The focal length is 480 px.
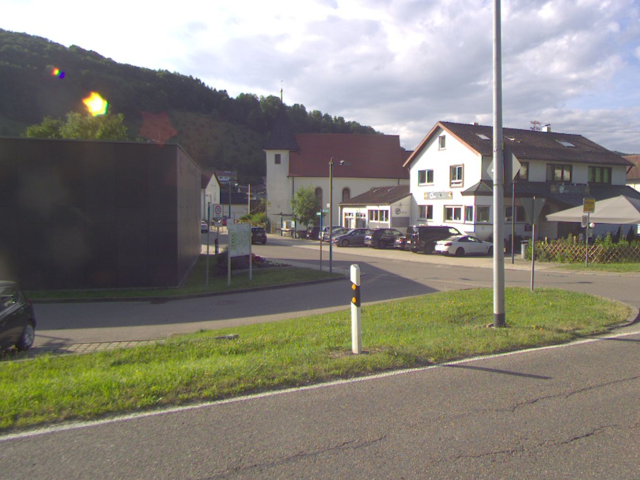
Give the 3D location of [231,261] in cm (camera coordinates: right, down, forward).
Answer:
(-407, 95, 2261)

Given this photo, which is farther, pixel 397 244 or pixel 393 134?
pixel 393 134

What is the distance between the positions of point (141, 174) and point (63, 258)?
4.28m

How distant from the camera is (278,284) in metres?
18.4

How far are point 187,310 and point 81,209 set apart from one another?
8.23 m

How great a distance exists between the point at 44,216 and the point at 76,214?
1.16 meters

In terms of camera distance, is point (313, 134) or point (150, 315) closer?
point (150, 315)

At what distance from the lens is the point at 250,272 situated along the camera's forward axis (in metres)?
21.4

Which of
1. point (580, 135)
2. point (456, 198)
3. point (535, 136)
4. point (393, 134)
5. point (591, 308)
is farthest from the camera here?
point (393, 134)

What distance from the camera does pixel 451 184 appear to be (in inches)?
1516

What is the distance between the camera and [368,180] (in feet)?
223

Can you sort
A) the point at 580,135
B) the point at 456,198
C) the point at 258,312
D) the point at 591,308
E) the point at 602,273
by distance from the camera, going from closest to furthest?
1. the point at 591,308
2. the point at 258,312
3. the point at 602,273
4. the point at 456,198
5. the point at 580,135

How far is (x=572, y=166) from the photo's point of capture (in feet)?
127

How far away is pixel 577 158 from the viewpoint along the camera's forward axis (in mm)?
38790

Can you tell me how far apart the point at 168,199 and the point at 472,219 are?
74.3 feet

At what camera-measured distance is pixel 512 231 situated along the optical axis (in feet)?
119

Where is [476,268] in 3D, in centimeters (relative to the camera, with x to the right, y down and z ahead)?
(695, 122, 2099)

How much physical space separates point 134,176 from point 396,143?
5537cm

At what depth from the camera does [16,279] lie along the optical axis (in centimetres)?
1917

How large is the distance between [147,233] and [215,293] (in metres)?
4.67

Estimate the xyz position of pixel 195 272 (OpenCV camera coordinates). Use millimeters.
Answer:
(-5879, 1474, 23287)

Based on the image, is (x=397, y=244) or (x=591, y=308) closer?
(x=591, y=308)

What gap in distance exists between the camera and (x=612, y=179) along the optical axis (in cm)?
4060
